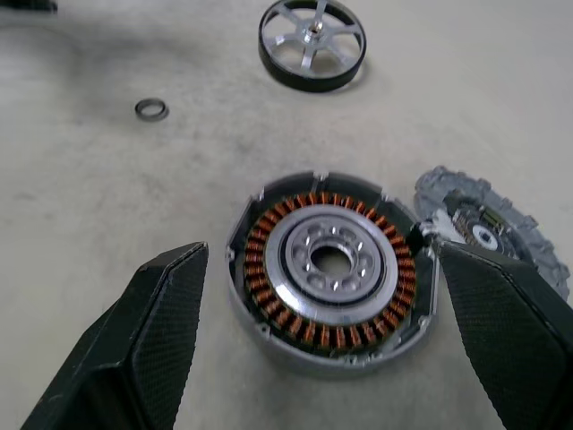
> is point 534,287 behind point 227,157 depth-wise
no
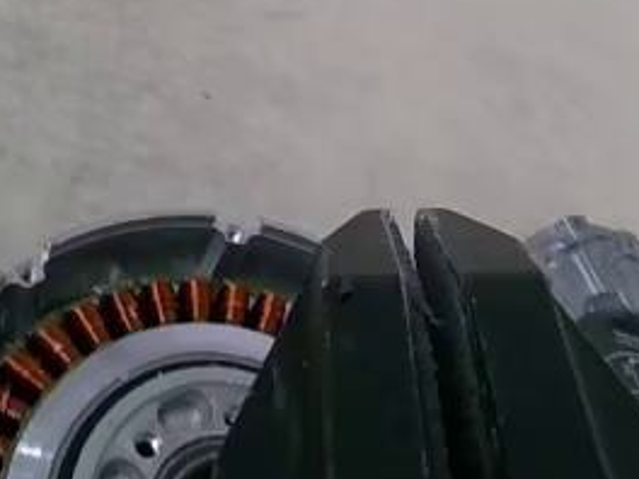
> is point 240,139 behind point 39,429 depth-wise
yes
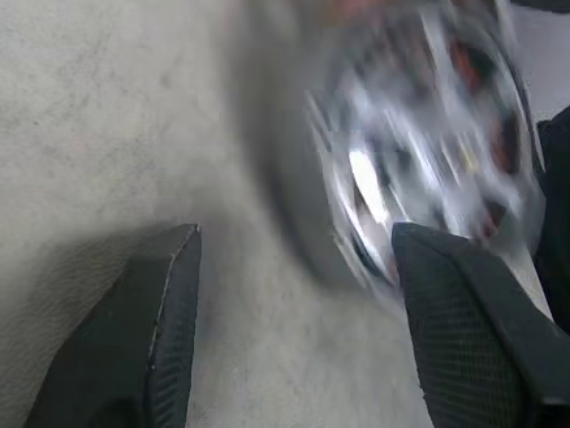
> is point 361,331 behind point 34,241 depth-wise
yes
